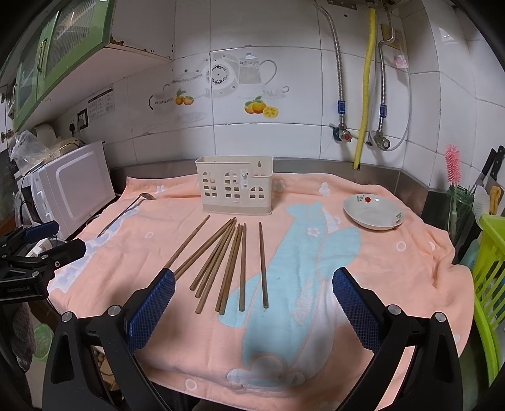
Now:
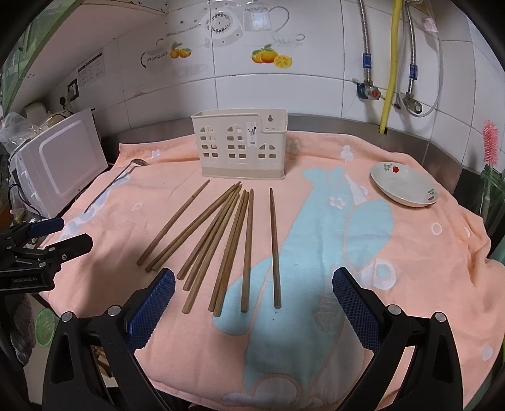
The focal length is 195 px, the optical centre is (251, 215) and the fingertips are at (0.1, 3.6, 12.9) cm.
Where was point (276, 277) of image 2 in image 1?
[265, 287]
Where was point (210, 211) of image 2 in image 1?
[212, 240]
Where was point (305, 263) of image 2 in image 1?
[286, 277]
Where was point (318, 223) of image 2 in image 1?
[296, 249]
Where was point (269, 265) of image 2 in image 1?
[258, 279]
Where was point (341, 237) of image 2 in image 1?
[315, 258]
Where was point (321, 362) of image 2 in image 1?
[300, 346]
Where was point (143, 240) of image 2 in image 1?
[157, 263]
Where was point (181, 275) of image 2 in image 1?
[192, 287]
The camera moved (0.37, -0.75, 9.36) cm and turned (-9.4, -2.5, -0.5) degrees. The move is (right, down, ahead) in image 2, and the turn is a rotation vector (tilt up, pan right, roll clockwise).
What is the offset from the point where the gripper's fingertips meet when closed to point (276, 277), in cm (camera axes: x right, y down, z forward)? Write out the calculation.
In image 1: (265, 287)
Lens distortion: too large to triangulate
Depth by eye ≈ 23.1 cm
Right of the camera ≈ 3.1 cm
Down from the camera ≈ 7.7 cm
Offset = (right, down, depth) - fingertips = (3.1, 7.7, 23.1) - (0.1, 3.6, 12.9) = (3.0, 4.1, 10.2) cm
Is that point where the fingertips would close? no
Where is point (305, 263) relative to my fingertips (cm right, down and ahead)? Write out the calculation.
In image 1: (286, 277)
Lens distortion: too large to triangulate
Depth by eye ≈ 24.4 cm
Right of the camera ≈ 7.1 cm
Down from the camera ≈ 6.3 cm
Offset = (right, down, depth) - fingertips = (7.1, 6.3, 24.4) - (0.1, 3.6, 12.9) = (7.0, 2.7, 11.5) cm
Is that point where the fingertips would close? no
